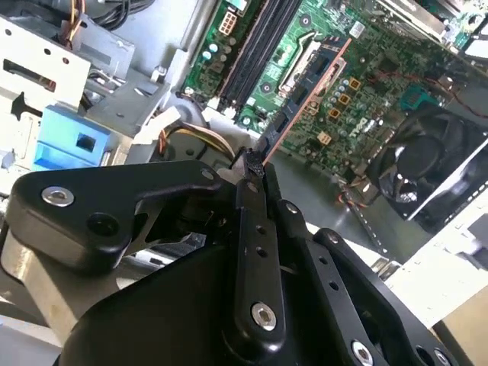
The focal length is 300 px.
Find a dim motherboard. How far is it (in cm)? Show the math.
Location: (261, 45)
Edge pixels: (184, 87), (445, 91)
Size in the image = √((445 − 184)² + (91 − 87)²) = 261 px
Physical size ≈ 27.6 cm
Depth = focal length × physical size / size in the image = 300 × 27.6 / 261 = 31.7 cm
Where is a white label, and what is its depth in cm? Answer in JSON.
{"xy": [356, 30], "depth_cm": 30.7}
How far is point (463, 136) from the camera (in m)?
0.24
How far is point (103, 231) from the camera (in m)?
0.07
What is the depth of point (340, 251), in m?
0.11
